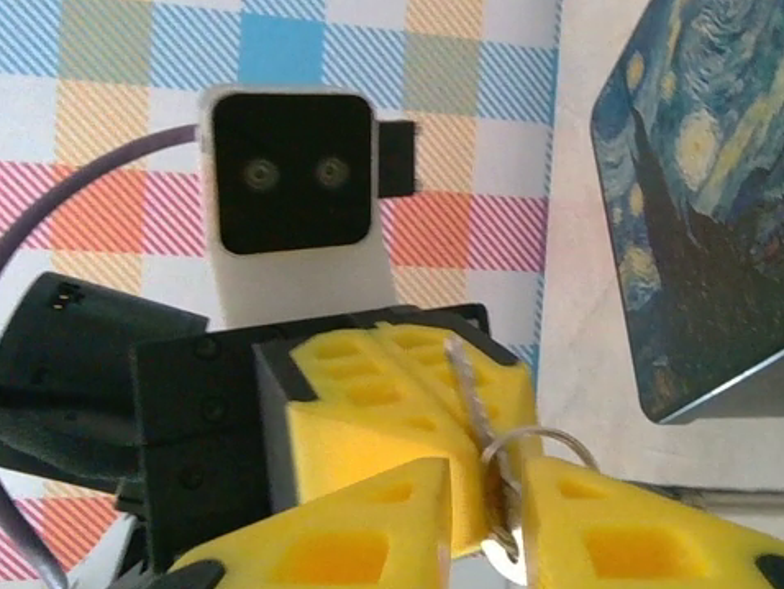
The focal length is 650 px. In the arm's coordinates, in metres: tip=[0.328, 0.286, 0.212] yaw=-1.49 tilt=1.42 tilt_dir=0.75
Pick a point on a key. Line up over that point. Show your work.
Key: at (474, 401)
Spot straight below the gripper: right of the picture
Offset right in the picture ≈ -0.016 m
Offset up in the picture ≈ 0.016 m
Picture right, in the arm's axes = (cos(yaw), sin(yaw)) = (cos(-1.49), sin(-1.49)) = (0.081, -0.997)
Picture up, in the arm's axes = (-sin(yaw), cos(yaw)) = (0.997, 0.081)
Move = offset right * picture right + offset up * picture up = -0.016 * (0.081, -0.997) + 0.016 * (0.997, 0.081) = (0.015, 0.017) m
Goal = tip + move = (0.328, 0.286) + (0.015, 0.017) = (0.343, 0.303) m
Distance to move = sqrt(0.015^2 + 0.017^2) = 0.023 m
Lined up already (within 0.02 m)? 0.023 >= 0.02, so no
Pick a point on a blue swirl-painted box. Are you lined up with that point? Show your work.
Blue swirl-painted box: at (778, 97)
Spot straight below the gripper: right of the picture
Offset right in the picture ≈ -0.045 m
Offset up in the picture ≈ 0.122 m
Picture right, in the arm's axes = (cos(yaw), sin(yaw)) = (cos(-1.49), sin(-1.49)) = (0.081, -0.997)
Picture up, in the arm's axes = (-sin(yaw), cos(yaw)) = (0.997, 0.081)
Move = offset right * picture right + offset up * picture up = -0.045 * (0.081, -0.997) + 0.122 * (0.997, 0.081) = (0.118, 0.055) m
Goal = tip + move = (0.328, 0.286) + (0.118, 0.055) = (0.446, 0.341) m
Distance to move = sqrt(0.118^2 + 0.055^2) = 0.130 m
Lined up (within 0.02 m)? 0.130 >= 0.02, so no
